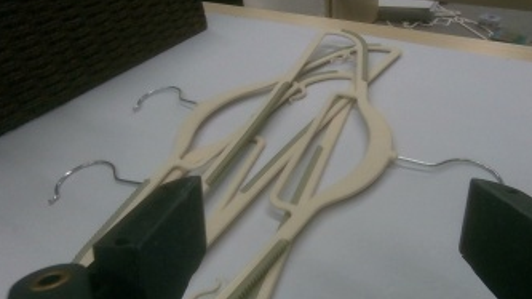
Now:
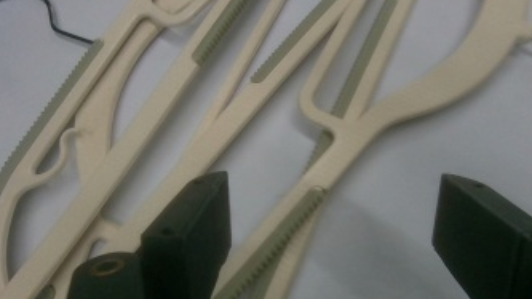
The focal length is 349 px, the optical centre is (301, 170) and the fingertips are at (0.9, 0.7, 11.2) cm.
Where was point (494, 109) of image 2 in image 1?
[383, 194]
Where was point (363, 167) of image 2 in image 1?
[311, 229]
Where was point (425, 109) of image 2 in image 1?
[344, 195]
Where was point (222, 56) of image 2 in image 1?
[223, 182]
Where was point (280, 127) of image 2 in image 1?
[259, 214]
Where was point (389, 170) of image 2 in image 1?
[326, 229]
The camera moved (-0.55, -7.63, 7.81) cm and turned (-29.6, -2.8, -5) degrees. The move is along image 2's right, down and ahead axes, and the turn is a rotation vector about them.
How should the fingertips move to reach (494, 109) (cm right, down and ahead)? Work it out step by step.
In image 1: (383, 194)
Lens distortion: small
Without the rotation = (383, 194) rotated by (29.6, 2.8, 5) degrees = (417, 11)
Disparity in y = 11 - 109 = -98 px
Pixels from centre = 11 - 170 = -159 px
Depth = (focal length * move down - pixels from centre * move ahead) / disparity = (349 * (-7.63) - (-159) * 7.81) / (-98) = (-2662.87 - (-1241.79)) / (-98) = -1421.08 / (-98) = 14.5 cm
Right of the camera = (x - centre x) * depth / focal length = (494 - 301) * 14.5 / 349 = 8.0 cm
Down from the camera = (y - centre y) * depth / focal length = (109 - 170) * 14.5 / 349 = -2.5 cm
From the fingertips = (right, down, depth) - fingertips = (8.0, -2.5, 14.5) - (0.9, 0.7, 11.2) = (7.1, -3.2, 3.3) cm
Between the fingers? no
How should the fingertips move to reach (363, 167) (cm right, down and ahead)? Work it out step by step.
In image 1: (311, 229)
Lens distortion: small
Without the rotation = (311, 229) rotated by (29.6, 2.8, 5) degrees = (332, 45)
Disparity in y = 45 - 167 = -122 px
Pixels from centre = 45 - 170 = -125 px
Depth = (focal length * move down - pixels from centre * move ahead) / disparity = (349 * (-7.63) - (-125) * 7.81) / (-122) = (-2662.87 - (-976.25)) / (-122) = -1686.62 / (-122) = 13.8 cm
Right of the camera = (x - centre x) * depth / focal length = (363 - 301) * 13.8 / 349 = 2.5 cm
Down from the camera = (y - centre y) * depth / focal length = (167 - 170) * 13.8 / 349 = -0.1 cm
From the fingertips = (right, down, depth) - fingertips = (2.5, -0.1, 13.8) - (0.9, 0.7, 11.2) = (1.6, -0.8, 2.6) cm
Between the fingers? no
